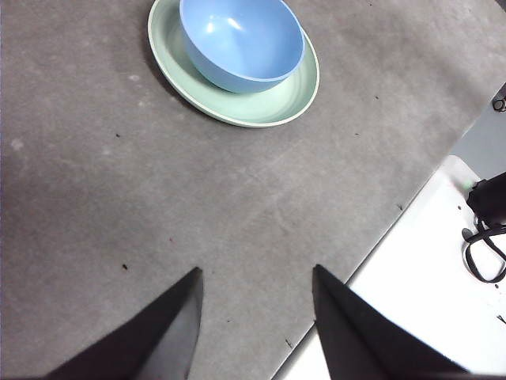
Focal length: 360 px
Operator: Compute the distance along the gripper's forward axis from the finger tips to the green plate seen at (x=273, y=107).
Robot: The green plate seen at (x=273, y=107): 321 millimeters.
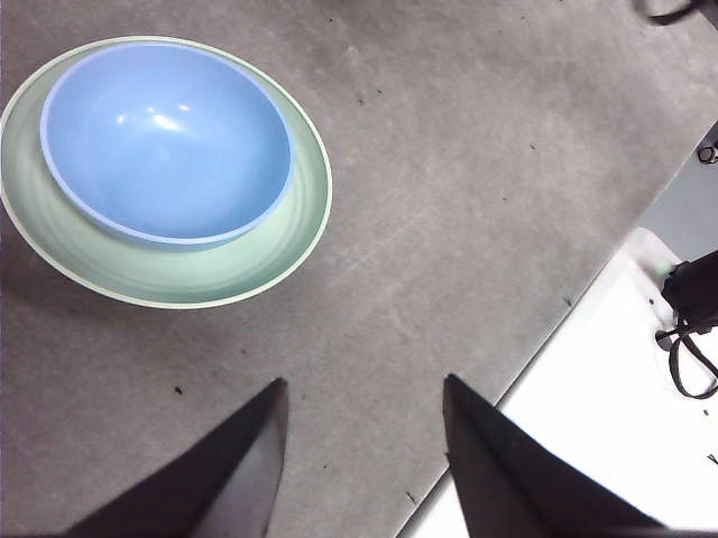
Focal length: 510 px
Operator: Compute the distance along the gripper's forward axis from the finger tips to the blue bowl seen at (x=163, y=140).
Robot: The blue bowl seen at (x=163, y=140): 250 millimeters.
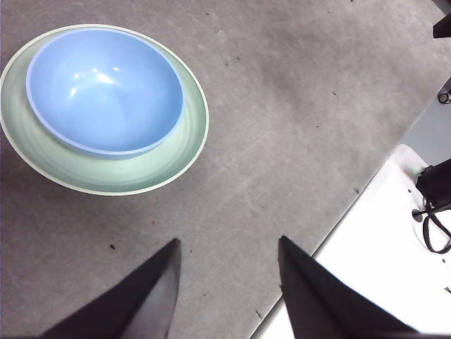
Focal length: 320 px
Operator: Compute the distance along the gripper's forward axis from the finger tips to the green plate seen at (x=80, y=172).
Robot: The green plate seen at (x=80, y=172): 171 millimeters.
